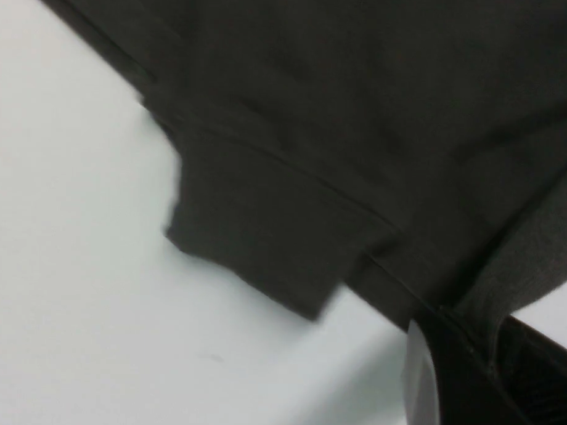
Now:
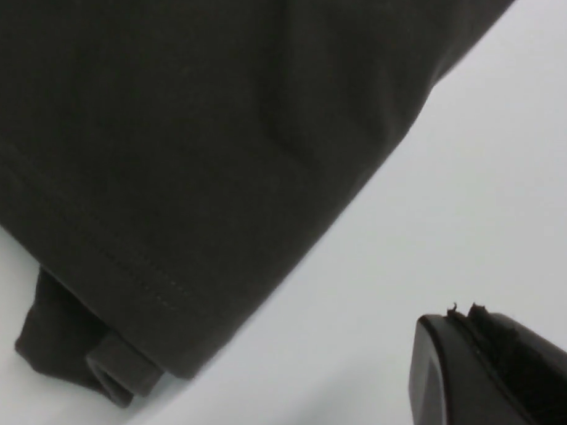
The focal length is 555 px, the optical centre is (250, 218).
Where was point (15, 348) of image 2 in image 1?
[142, 103]
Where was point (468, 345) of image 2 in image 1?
on the gripper
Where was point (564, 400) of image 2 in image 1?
on the gripper
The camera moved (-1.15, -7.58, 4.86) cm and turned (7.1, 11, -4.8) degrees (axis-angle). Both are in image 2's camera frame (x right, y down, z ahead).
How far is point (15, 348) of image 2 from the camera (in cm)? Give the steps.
Same point in image 1: (142, 103)
Lens distortion: small
Without the rotation = (142, 103) rotated by (-7.1, -11, 4.8) degrees = (37, 156)
Shift in y = 156 - 348 = -192 px
Pixels from centre = 156 - 218 = -62 px
Depth = (focal length × move down - pixels from centre × move ahead) / shift = (555 × (-7.58) - (-62) × 4.86) / (-192) = (-4206.9 - (-301.32)) / (-192) = -3905.58 / (-192) = 20.3 cm
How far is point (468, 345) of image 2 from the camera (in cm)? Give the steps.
Same point in image 1: it moves with the camera, so can't triangulate
Depth by eye ≈ 10.1 cm
